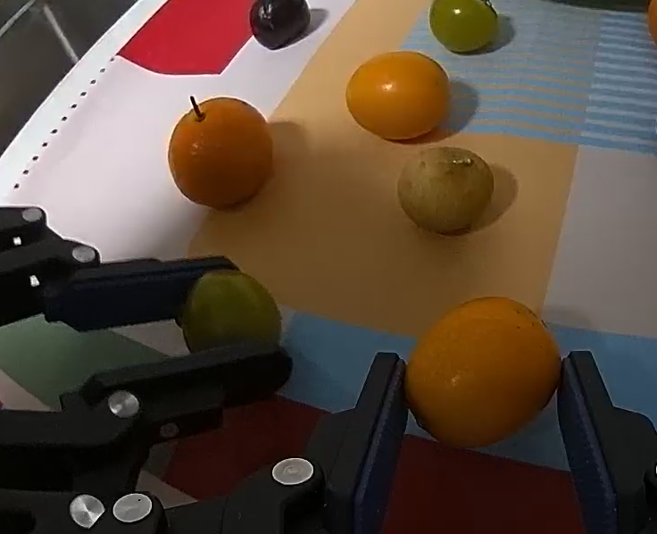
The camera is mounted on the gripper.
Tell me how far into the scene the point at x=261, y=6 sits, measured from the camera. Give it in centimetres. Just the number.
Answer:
24.2
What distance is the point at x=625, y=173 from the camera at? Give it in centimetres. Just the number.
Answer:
15.5
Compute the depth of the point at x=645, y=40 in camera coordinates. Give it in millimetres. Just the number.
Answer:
184
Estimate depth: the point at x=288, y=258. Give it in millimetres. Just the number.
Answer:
182
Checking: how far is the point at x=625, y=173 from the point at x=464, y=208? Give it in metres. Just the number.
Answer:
0.057
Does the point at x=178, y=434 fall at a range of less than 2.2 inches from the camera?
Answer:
no
